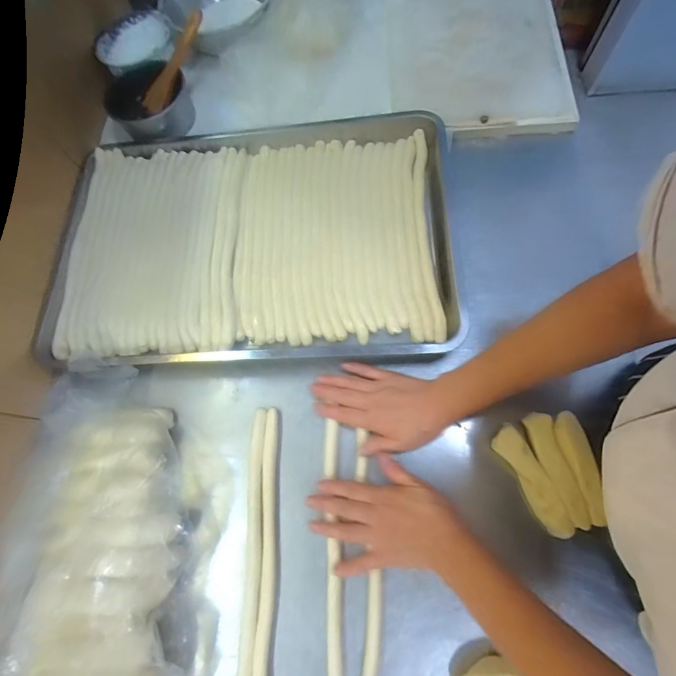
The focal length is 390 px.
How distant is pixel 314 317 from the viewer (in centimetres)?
53.4

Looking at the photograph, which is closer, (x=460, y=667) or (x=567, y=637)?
(x=567, y=637)

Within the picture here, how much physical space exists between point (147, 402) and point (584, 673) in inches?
20.29

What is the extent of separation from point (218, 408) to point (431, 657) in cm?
36.7

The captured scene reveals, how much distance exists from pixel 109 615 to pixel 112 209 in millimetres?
540

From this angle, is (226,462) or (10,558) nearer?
(10,558)

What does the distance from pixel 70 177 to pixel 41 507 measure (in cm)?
49.2

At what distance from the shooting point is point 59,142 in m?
0.595

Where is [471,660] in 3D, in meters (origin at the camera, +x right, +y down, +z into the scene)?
(0.133, 0.321, 0.385)

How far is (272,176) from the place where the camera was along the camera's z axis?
57.5 cm

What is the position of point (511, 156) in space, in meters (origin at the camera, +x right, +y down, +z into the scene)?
(0.277, -0.290, 0.618)

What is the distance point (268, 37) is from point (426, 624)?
0.831m

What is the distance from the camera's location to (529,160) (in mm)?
620

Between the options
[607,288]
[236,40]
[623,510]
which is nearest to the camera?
[623,510]

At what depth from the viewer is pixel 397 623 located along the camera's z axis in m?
0.406

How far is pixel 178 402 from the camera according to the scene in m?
0.528

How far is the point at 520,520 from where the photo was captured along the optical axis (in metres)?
0.458

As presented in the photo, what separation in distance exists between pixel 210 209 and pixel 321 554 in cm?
49.7

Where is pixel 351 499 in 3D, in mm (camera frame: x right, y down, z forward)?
(15, 181, 433)

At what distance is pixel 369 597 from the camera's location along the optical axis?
41.9cm

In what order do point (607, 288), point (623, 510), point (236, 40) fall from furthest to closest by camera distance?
point (236, 40)
point (607, 288)
point (623, 510)

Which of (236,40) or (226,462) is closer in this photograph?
(226,462)

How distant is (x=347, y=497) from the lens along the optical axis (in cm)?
43.6
